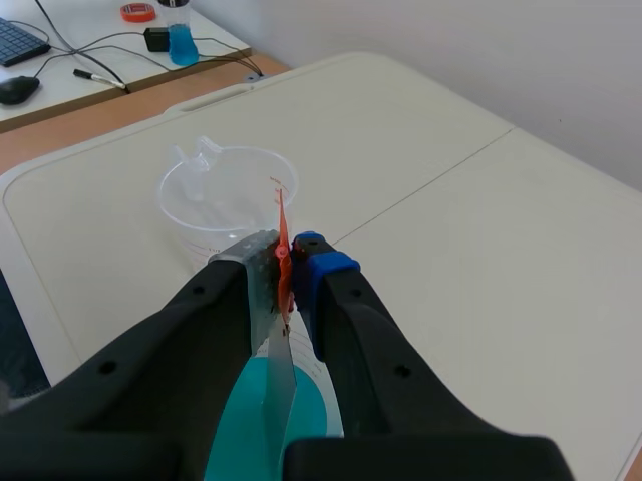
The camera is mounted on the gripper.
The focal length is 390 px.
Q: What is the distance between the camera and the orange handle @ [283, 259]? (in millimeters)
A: 122 mm
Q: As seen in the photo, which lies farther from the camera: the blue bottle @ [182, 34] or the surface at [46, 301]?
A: The blue bottle @ [182, 34]
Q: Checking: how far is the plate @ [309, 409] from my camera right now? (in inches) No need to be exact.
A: 9 in
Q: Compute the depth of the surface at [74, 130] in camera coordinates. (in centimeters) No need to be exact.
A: 79 cm
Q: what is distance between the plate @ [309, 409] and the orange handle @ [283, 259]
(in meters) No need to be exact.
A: 0.15 m
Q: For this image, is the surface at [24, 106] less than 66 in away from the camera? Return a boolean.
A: True
